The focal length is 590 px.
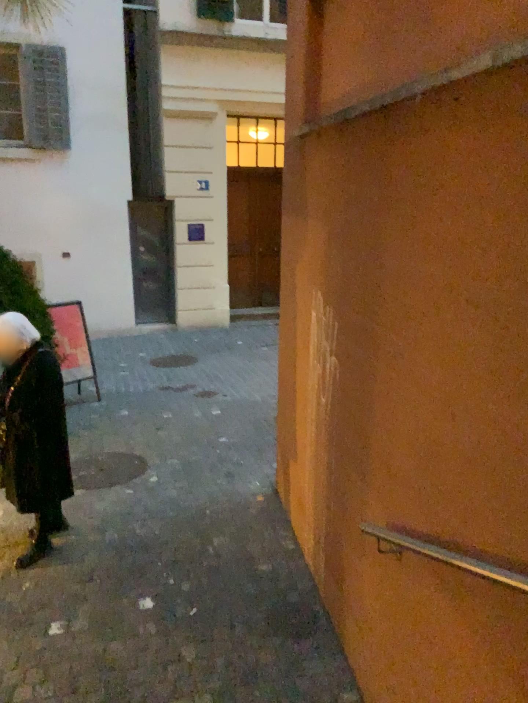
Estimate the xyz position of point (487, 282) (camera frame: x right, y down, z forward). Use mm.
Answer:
(581, -158, 1520)

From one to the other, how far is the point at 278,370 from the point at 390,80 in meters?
2.18

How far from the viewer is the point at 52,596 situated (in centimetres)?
322

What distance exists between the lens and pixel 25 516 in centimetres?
389

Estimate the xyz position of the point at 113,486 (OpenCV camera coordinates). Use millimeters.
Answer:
(-1134, 1076, 4426)

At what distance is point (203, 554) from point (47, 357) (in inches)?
60.5

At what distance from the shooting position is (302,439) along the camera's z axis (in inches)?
137

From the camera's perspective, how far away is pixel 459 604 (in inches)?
66.7

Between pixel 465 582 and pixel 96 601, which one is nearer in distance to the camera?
pixel 465 582

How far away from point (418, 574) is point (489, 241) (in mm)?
1133

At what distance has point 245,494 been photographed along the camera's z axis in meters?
4.34

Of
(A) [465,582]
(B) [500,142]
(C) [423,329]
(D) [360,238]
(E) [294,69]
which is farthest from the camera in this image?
(E) [294,69]

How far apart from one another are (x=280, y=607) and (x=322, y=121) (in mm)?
2534

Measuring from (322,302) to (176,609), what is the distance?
71.2 inches

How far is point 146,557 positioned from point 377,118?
279cm

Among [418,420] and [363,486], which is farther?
[363,486]

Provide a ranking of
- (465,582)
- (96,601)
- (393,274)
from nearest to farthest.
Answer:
1. (465,582)
2. (393,274)
3. (96,601)

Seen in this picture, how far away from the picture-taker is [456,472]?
1.69 metres

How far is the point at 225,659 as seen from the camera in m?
2.80

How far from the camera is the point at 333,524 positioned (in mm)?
2959

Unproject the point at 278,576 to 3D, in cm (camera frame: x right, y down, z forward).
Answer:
(9, 135, 340)

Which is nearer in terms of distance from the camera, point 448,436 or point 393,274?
point 448,436

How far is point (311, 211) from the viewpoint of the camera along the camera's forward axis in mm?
3184
